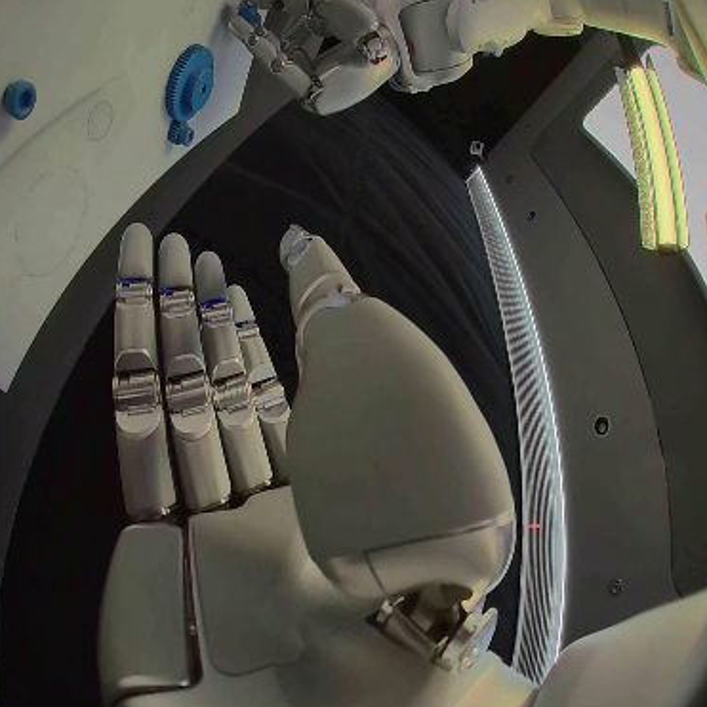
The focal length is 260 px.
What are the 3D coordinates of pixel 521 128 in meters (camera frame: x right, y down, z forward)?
(1.917, -1.901, 2.083)

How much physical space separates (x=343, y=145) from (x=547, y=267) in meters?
1.70

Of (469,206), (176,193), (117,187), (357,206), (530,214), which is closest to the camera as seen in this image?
(117,187)

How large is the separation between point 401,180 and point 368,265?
0.79 metres

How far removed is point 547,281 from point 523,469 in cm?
112.8

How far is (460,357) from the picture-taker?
119.0 cm

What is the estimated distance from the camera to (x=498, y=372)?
59.69 inches

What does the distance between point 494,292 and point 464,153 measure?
1473mm

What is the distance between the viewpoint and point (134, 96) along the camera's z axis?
101 mm

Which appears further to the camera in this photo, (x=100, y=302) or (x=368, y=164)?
(x=368, y=164)

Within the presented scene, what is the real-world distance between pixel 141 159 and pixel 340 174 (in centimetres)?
95.1

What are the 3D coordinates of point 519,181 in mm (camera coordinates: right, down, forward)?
(1673, -1296, 2038)

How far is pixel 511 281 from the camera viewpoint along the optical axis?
1.95 m

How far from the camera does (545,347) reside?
1560 mm

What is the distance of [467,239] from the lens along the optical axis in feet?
6.34

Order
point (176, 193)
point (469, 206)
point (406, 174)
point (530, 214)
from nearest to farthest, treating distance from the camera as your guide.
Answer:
point (176, 193) < point (406, 174) < point (530, 214) < point (469, 206)

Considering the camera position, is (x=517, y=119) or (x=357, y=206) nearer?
(x=357, y=206)

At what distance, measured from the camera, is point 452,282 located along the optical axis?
1.40m

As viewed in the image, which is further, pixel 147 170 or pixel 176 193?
pixel 176 193

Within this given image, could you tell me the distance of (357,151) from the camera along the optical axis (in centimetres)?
114.8

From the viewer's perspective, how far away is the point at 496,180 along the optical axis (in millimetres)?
2311

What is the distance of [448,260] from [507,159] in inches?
70.51

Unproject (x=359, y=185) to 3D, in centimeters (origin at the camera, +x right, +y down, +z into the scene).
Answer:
(3.7, -59.0, 104.0)
